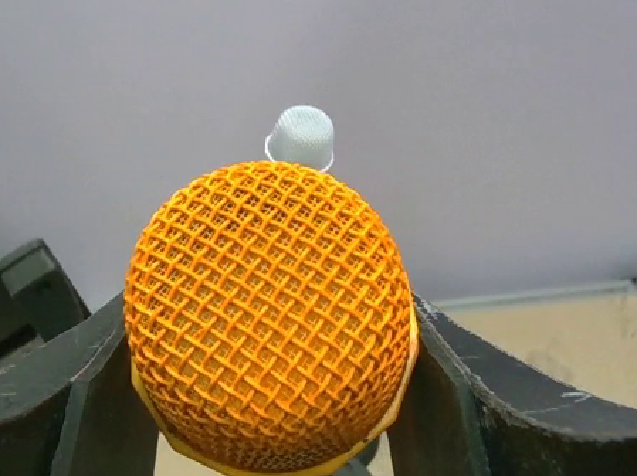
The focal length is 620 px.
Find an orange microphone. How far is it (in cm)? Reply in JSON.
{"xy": [274, 327], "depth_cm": 9.9}
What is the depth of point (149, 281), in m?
0.107
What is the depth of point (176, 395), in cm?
9.9
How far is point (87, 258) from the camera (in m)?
0.792
